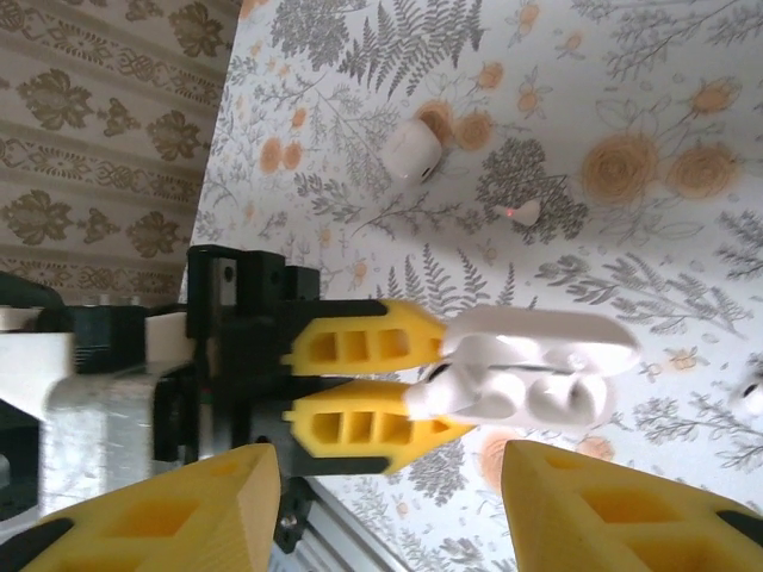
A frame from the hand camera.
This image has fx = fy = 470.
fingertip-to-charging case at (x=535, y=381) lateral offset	0.05 meters right.
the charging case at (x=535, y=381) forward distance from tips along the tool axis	0.05 meters.
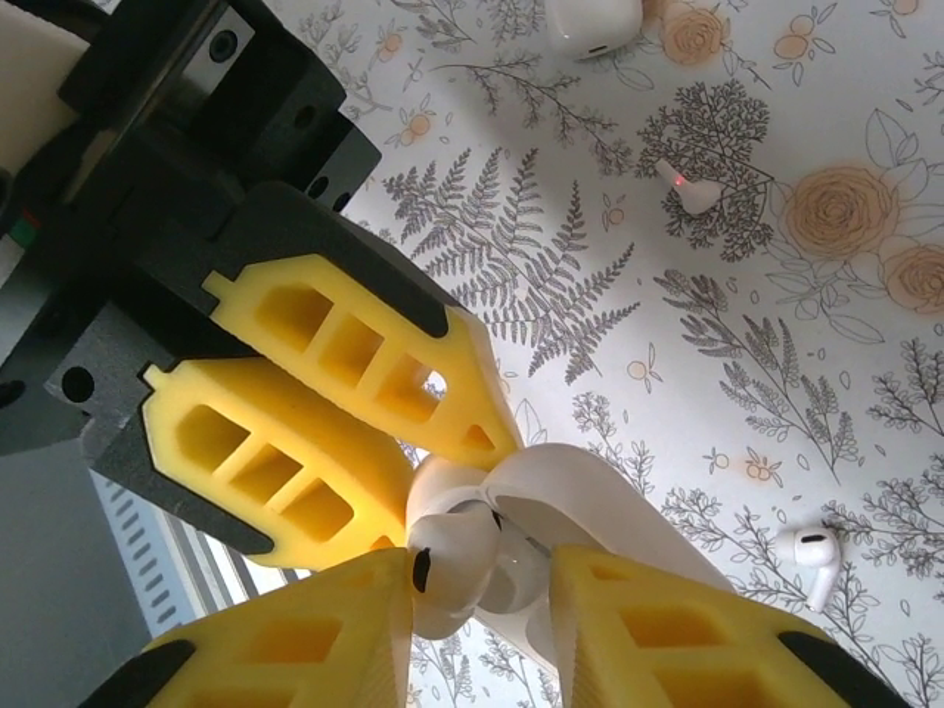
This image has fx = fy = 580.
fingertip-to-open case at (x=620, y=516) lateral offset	0.02 meters right.
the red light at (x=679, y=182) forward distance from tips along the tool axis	0.19 meters.
